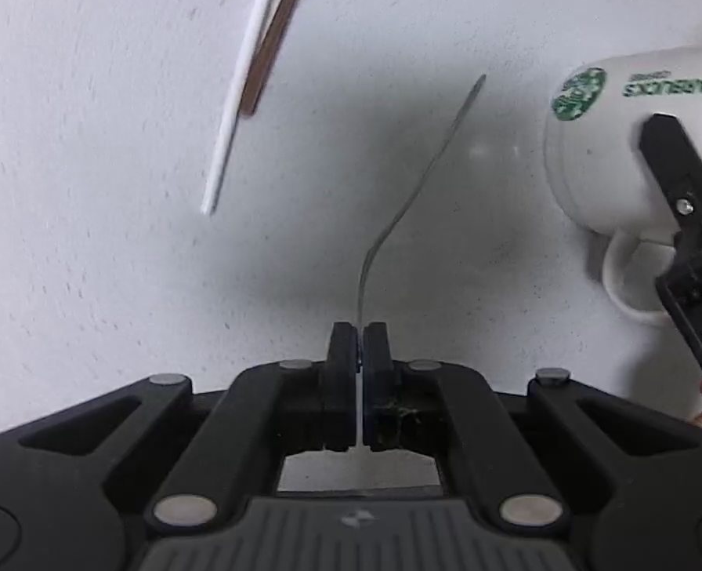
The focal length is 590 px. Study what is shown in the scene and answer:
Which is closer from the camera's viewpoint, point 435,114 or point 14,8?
point 14,8

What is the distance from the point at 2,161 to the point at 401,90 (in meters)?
0.15

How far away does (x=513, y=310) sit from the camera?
26.1cm

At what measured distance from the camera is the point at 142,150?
179mm

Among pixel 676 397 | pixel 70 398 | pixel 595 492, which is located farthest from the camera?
pixel 676 397

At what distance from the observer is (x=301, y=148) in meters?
0.20

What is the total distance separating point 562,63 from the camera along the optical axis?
0.25 meters

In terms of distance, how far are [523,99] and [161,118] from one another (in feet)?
0.51

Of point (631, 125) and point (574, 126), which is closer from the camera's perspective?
point (631, 125)

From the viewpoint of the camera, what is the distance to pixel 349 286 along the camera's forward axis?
8.73 inches

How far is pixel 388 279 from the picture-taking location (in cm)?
22.8

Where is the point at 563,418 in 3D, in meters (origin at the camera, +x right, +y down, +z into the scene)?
(0.031, 0.020, 0.081)

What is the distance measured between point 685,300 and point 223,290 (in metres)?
0.15

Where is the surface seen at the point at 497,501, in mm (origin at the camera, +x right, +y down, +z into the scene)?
(16, 25, 63)

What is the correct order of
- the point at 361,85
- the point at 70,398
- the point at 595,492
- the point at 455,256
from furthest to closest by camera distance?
1. the point at 455,256
2. the point at 361,85
3. the point at 70,398
4. the point at 595,492

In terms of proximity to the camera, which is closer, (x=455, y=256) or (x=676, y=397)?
(x=455, y=256)

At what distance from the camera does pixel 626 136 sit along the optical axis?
0.670 feet

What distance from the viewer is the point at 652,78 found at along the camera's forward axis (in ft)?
0.64

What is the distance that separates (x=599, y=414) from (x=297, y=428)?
0.164 feet

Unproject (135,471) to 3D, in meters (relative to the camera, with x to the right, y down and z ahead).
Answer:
(-0.028, 0.025, 0.072)

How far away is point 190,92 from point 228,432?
137mm

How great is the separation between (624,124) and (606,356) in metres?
0.14

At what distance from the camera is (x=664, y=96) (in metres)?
0.19
